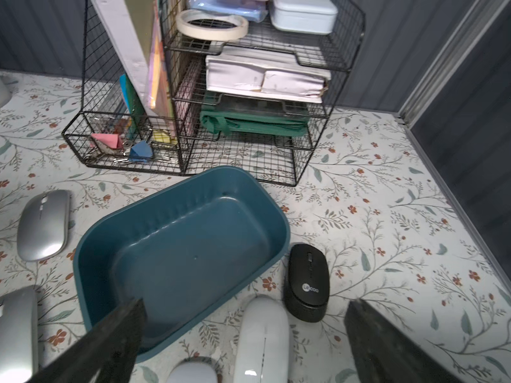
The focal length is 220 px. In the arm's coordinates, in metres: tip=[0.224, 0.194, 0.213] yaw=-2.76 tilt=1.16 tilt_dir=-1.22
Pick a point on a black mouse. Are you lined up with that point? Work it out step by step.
Black mouse: at (307, 281)
Where the gripper would land if lowered straight down: (236, 353)
Offset right in the image ~ 0.092 m
Offset up in the image ~ 0.076 m
Image right, in the arm's axes = (cos(yaw), sin(yaw)) = (cos(-2.76), sin(-2.76)) = (-0.928, -0.372)
Image up, in the arm's axes = (-sin(yaw), cos(yaw)) = (0.372, -0.928)
Move = offset right * image right + offset up * image up = 0.092 * (-0.928, -0.372) + 0.076 * (0.372, -0.928) = (-0.057, -0.105) m
Target = tip + move = (0.224, 0.194) + (-0.057, -0.105) = (0.167, 0.089) m
Distance to move = sqrt((-0.057)**2 + (-0.105)**2) = 0.119 m
Lined up (within 0.02 m)? 0.119 >= 0.02, so no
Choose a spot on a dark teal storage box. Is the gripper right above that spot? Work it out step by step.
Dark teal storage box: at (182, 252)
Where the gripper would land if lowered straight down: (236, 353)
Offset right in the image ~ -0.087 m
Offset up in the image ~ 0.116 m
Image right, in the arm's axes = (cos(yaw), sin(yaw)) = (cos(-2.76), sin(-2.76)) = (-0.928, -0.372)
Image up, in the arm's axes = (-sin(yaw), cos(yaw)) = (0.372, -0.928)
Move = offset right * image right + offset up * image up = -0.087 * (-0.928, -0.372) + 0.116 * (0.372, -0.928) = (0.124, -0.075) m
Target = tip + move = (0.224, 0.194) + (0.124, -0.075) = (0.348, 0.119) m
Distance to move = sqrt(0.124**2 + (-0.075)**2) = 0.145 m
Lined up (within 0.02 m)? 0.145 >= 0.02, so no
